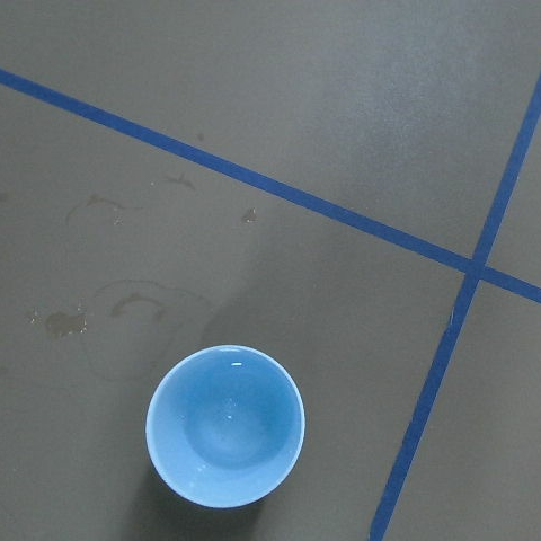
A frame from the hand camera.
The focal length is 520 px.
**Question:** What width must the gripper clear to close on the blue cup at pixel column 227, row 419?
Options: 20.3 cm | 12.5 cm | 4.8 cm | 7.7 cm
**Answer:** 7.7 cm

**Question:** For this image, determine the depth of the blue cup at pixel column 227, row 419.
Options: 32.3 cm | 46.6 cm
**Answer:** 32.3 cm

